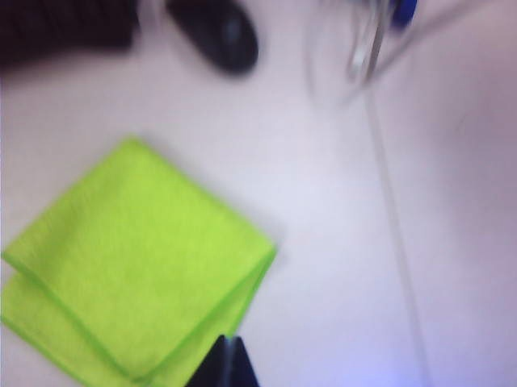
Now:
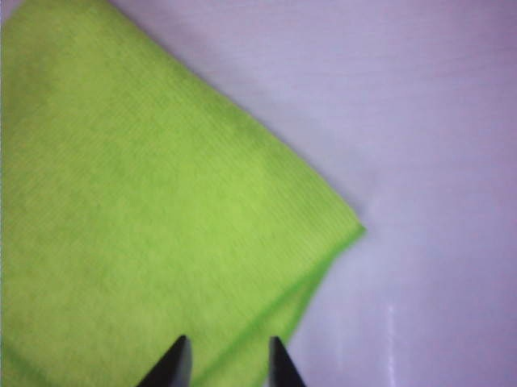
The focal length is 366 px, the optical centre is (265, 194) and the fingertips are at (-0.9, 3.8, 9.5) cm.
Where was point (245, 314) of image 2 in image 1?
[214, 298]
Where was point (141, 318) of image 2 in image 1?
[155, 303]
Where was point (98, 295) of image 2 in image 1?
[133, 289]
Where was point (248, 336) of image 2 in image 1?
[217, 315]
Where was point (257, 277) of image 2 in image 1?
[220, 277]
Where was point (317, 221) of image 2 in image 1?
[251, 245]
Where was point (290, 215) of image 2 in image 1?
[237, 243]
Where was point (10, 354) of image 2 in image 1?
[77, 325]
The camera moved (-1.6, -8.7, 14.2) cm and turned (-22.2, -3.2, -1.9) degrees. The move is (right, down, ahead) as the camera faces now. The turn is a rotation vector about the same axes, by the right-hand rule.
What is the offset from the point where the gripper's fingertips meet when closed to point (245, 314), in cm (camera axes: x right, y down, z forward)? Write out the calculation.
In image 1: (214, 298)
Lens distortion: small
Corrected for the turn = (214, 298) rotated by (22.2, 3.2, 1.9) degrees = (235, 152)
Shift in y = 152 - 314 = -162 px
Pixels from centre = 152 - 194 = -42 px
Depth = (focal length * move down - pixels from centre * move ahead) / shift = (366 * (-8.7) - (-42) * 14.2) / (-162) = (-3184.2 - (-596.4)) / (-162) = -2587.8 / (-162) = 16.0 cm
Right of the camera = (x - centre x) * depth / focal length = (245 - 265) * 16.0 / 366 = -0.9 cm
Down from the camera = (y - centre y) * depth / focal length = (314 - 194) * 16.0 / 366 = 5.2 cm
From the fingertips = (right, down, depth) - fingertips = (-0.9, 5.2, 16.0) - (-0.9, 3.8, 9.5) = (0.0, 1.4, 6.5) cm
Would closing now pinch that exact spot? no
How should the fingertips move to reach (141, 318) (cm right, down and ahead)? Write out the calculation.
In image 1: (155, 303)
Lens distortion: small
Corrected for the turn = (155, 303) rotated by (22.2, 3.2, 1.9) degrees = (180, 154)
Shift in y = 154 - 318 = -164 px
Pixels from centre = 154 - 194 = -40 px
Depth = (focal length * move down - pixels from centre * move ahead) / shift = (366 * (-8.7) - (-40) * 14.2) / (-164) = (-3184.2 - (-568)) / (-164) = -2616.2 / (-164) = 16.0 cm
Right of the camera = (x - centre x) * depth / focal length = (141 - 265) * 16.0 / 366 = -5.4 cm
Down from the camera = (y - centre y) * depth / focal length = (318 - 194) * 16.0 / 366 = 5.4 cm
From the fingertips = (right, down, depth) - fingertips = (-5.4, 5.4, 16.0) - (-0.9, 3.8, 9.5) = (-4.5, 1.6, 6.5) cm
Would closing now pinch that exact spot? no
